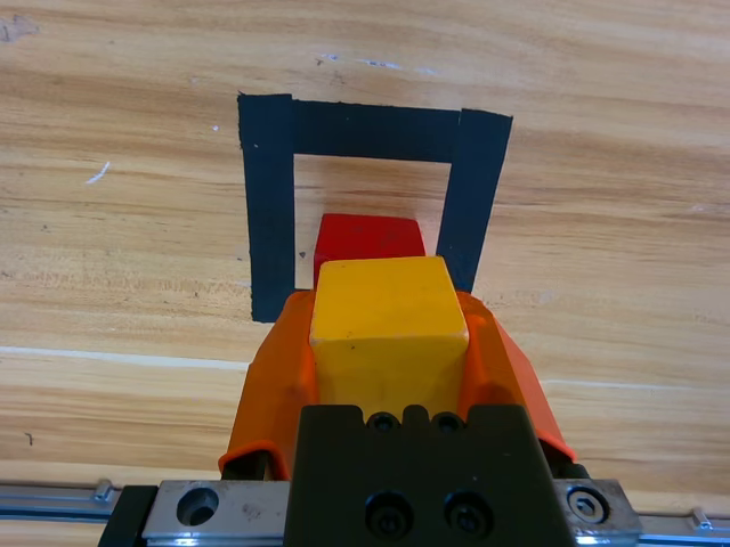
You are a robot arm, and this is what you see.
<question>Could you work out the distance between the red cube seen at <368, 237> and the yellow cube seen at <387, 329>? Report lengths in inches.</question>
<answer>2.7 inches</answer>
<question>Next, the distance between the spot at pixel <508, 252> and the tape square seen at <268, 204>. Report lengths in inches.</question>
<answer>4.1 inches</answer>
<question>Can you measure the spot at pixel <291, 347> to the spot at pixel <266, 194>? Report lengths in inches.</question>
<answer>3.6 inches</answer>
